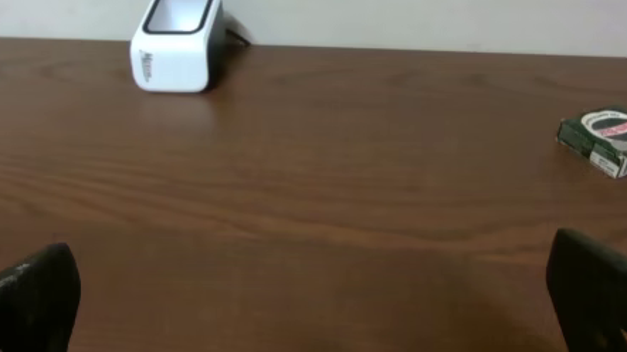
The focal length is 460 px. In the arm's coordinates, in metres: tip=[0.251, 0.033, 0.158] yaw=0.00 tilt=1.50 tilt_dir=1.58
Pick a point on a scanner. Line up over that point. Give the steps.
Scanner: pixel (179, 39)
Where the gripper would land: below the image
Offset right in the image ≈ -0.141 m
Offset up in the image ≈ 0.402 m
Image right, in the arm's axes = (cos(yaw), sin(yaw)) = (cos(0.00), sin(0.00)) = (1.000, 0.000)
Image up, in the arm's axes = (-sin(yaw), cos(yaw)) = (0.000, 1.000)
Move = offset right × image right + offset up × image up = -0.141 × (1.000, 0.000) + 0.402 × (0.000, 1.000) = (-0.141, 0.402) m
New position = tip + move = (0.251, 0.033) + (-0.141, 0.402) = (0.110, 0.435) m
Length of the move = √((-0.141)² + 0.402²) = 0.426 m
Lined up before the move (within 0.02 m)? 0.426 ≥ 0.02, so no
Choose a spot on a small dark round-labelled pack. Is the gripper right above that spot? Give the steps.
Small dark round-labelled pack: pixel (616, 142)
Where the gripper would land: below the image
Offset right in the image ≈ 0.253 m
Offset up in the image ≈ 0.259 m
Image right, in the arm's axes = (cos(yaw), sin(yaw)) = (cos(0.00), sin(0.00)) = (1.000, 0.000)
Image up, in the arm's axes = (-sin(yaw), cos(yaw)) = (0.000, 1.000)
Move = offset right × image right + offset up × image up = 0.253 × (1.000, 0.000) + 0.259 × (0.000, 1.000) = (0.253, 0.259) m
New position = tip + move = (0.251, 0.033) + (0.253, 0.259) = (0.504, 0.292) m
Length of the move = √(0.253² + 0.259²) = 0.362 m
Lined up (within 0.02 m)? 0.362 ≥ 0.02, so no
